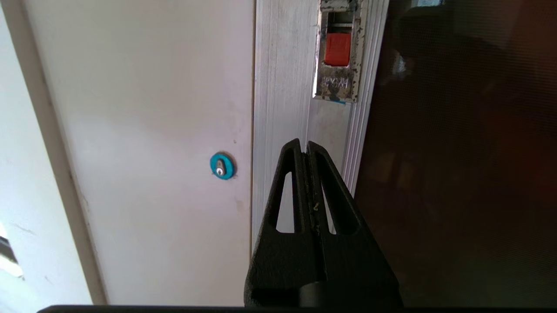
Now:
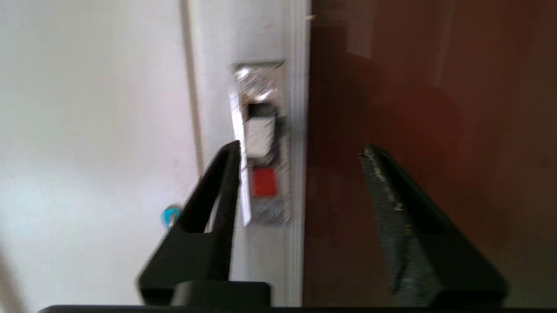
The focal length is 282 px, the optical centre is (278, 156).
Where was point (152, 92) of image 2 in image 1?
[217, 29]
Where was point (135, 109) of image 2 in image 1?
[198, 46]
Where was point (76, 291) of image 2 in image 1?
[128, 222]
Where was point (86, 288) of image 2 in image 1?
[137, 221]
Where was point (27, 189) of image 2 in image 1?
[99, 121]
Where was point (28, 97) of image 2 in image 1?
[107, 30]
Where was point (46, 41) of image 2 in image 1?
out of view
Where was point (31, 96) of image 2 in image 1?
[110, 30]
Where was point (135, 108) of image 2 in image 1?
[198, 46]
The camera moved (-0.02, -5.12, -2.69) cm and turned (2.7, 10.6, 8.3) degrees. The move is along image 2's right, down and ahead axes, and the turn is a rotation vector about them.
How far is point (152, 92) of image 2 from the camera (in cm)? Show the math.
Same point in image 1: (217, 29)
Lens distortion: small
With the camera's turn undone = (217, 29) rotated by (-2.7, -10.6, -8.3) degrees = (143, 51)
Parallax in y = 51 − 92 = -41 px
Pixels from centre = 51 − 156 = -105 px
Depth = (focal length × move down − pixels from centre × move ahead) / parallax = (282 × (-5.12) − (-105) × (-2.69)) / (-41) = (-1443.84 − 282.45) / (-41) = -1726.29 / (-41) = 42.1 cm
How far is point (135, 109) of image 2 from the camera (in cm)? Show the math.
Same point in image 1: (198, 46)
Lens distortion: small
With the camera's turn undone = (198, 46) rotated by (-2.7, -10.6, -8.3) degrees = (124, 70)
Parallax in y = 70 − 109 = -39 px
Pixels from centre = 70 − 156 = -86 px
Depth = (focal length × move down − pixels from centre × move ahead) / parallax = (282 × (-5.12) − (-86) × (-2.69)) / (-39) = (-1443.84 − 231.34) / (-39) = -1675.18 / (-39) = 43.0 cm
